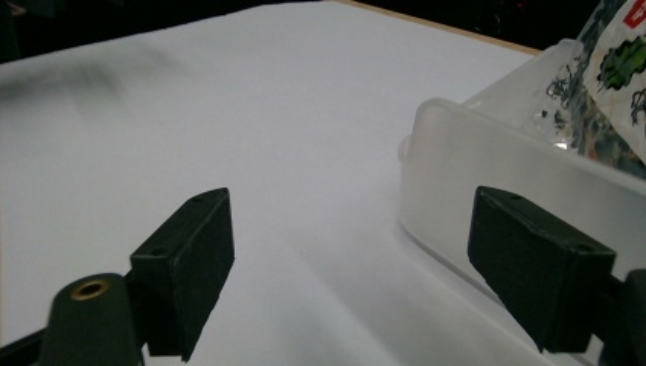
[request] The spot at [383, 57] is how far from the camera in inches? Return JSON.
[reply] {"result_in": 15}
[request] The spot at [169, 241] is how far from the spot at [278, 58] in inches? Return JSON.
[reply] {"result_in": 14}
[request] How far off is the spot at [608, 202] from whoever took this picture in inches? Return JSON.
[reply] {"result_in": 4}
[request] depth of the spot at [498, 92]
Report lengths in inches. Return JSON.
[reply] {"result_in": 8}
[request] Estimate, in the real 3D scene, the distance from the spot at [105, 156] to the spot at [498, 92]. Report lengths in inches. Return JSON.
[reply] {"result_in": 11}
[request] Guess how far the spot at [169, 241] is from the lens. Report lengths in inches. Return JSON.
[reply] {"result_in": 3}
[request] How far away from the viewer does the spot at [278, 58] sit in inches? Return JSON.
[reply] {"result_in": 15}
